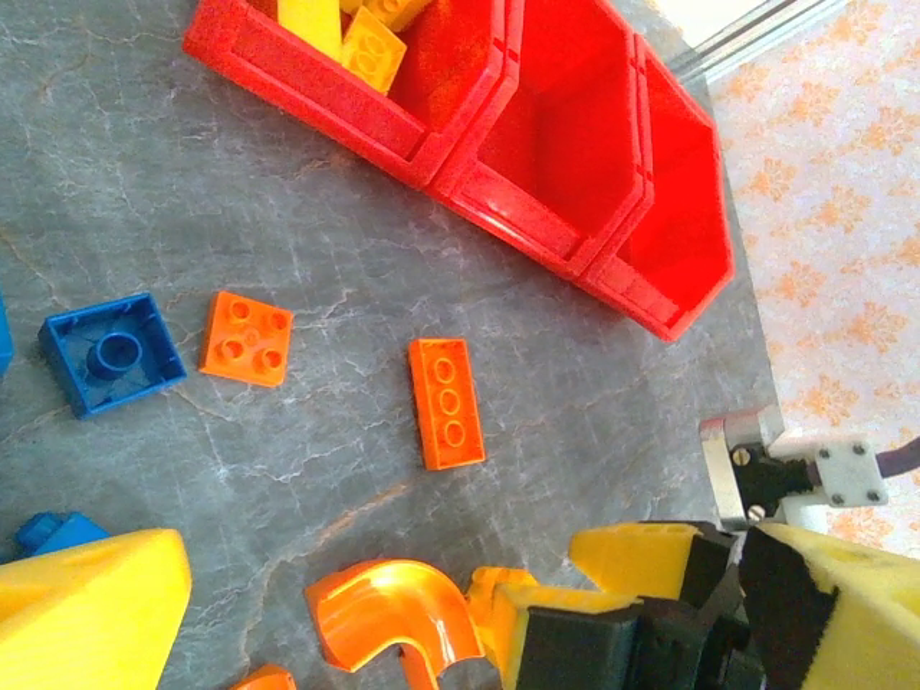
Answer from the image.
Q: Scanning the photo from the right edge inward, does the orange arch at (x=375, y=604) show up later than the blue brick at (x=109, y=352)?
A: no
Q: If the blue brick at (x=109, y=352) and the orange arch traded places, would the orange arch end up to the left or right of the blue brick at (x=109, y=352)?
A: left
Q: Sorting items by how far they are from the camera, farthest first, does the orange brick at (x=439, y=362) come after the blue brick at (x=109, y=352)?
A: no
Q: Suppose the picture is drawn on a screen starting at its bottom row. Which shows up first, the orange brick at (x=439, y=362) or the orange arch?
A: the orange arch
